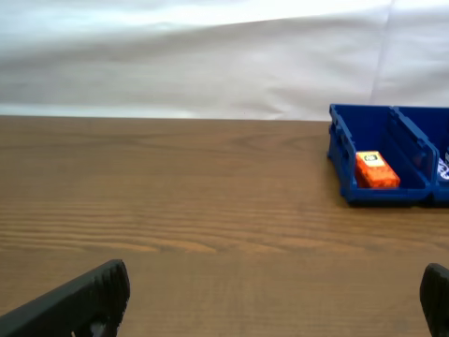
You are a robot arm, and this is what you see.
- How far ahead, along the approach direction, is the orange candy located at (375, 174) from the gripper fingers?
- ~0.266 m
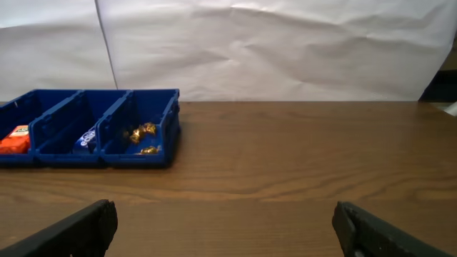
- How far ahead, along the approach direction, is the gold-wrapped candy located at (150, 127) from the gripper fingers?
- ~0.347 m
